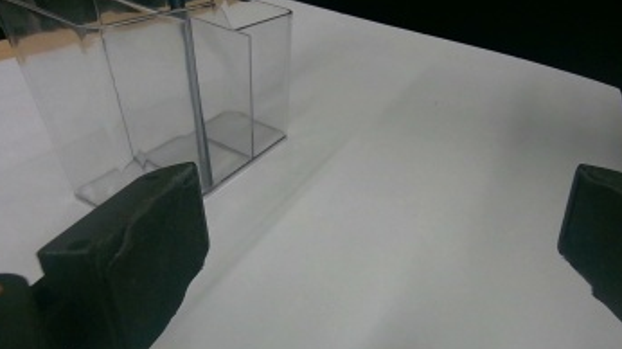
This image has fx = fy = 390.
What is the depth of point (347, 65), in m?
0.41
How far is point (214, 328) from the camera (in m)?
0.16
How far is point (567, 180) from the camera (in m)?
0.29
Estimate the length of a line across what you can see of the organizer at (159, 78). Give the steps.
Real size ≈ 13.2 cm
Edge pixels: (33, 94), (288, 94)
Size in pixels = 288 - 33 = 255 px
